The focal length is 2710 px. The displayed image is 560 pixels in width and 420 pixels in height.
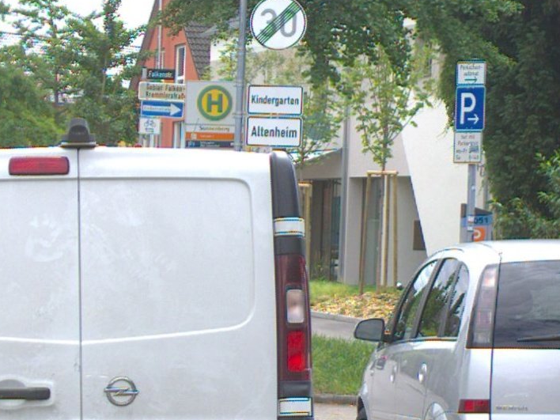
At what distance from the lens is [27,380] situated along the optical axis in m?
10.1

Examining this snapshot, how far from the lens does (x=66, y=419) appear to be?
1006 centimetres

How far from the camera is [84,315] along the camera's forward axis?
1008 cm

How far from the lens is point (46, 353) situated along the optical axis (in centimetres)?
1008

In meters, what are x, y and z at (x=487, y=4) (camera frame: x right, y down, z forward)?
(2.26, -2.22, 29.71)

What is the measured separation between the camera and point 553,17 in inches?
1393

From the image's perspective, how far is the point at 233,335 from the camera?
1017 cm

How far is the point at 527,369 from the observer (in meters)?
13.8

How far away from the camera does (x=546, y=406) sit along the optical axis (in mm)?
13708

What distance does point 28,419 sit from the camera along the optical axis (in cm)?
1008
